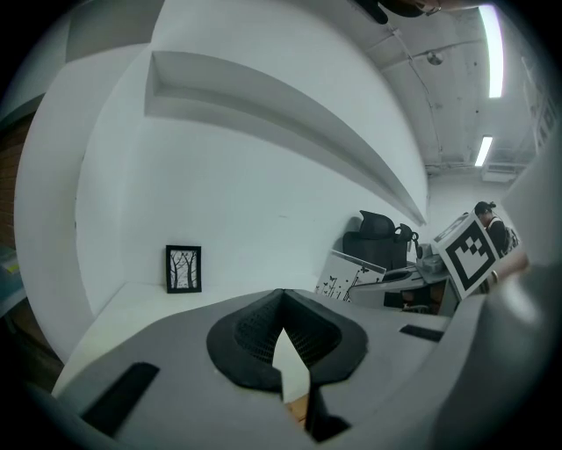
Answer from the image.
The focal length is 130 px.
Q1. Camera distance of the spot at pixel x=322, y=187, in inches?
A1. 24.3

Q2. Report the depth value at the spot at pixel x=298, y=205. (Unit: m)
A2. 0.559

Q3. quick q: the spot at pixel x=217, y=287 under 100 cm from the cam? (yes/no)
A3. Yes

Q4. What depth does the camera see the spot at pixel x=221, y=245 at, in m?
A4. 0.429

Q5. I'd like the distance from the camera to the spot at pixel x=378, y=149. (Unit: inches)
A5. 23.8

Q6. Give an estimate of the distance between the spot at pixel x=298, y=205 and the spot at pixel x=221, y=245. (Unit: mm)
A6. 342

